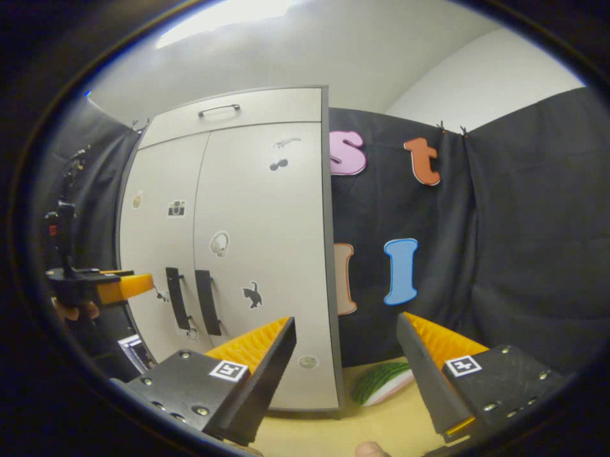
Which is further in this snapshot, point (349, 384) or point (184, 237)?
point (349, 384)

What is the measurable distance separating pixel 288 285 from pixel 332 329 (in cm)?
12.5

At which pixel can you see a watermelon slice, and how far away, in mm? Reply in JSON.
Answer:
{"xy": [383, 381], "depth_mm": 519}

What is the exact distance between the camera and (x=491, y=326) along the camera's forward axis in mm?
497

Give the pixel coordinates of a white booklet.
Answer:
[135, 352]

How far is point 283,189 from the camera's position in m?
0.351

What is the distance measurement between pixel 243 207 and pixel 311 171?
14.0cm

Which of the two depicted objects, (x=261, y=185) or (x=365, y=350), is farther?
(x=365, y=350)

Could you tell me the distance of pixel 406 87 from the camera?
1.220m

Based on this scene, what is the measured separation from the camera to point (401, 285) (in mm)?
704

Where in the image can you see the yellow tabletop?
(329, 431)

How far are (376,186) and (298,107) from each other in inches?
17.97

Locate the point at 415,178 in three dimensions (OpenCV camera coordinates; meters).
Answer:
(0.429, -0.235, 0.698)

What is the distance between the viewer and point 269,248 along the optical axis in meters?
0.341

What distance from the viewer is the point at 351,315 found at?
0.719m

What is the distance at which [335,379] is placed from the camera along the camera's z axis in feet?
1.044

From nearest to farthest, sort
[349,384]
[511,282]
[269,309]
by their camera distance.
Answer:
1. [269,309]
2. [511,282]
3. [349,384]

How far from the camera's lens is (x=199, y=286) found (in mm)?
299

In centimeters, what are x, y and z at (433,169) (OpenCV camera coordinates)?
(52.9, -29.4, 69.7)

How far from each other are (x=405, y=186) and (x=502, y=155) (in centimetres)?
49.4
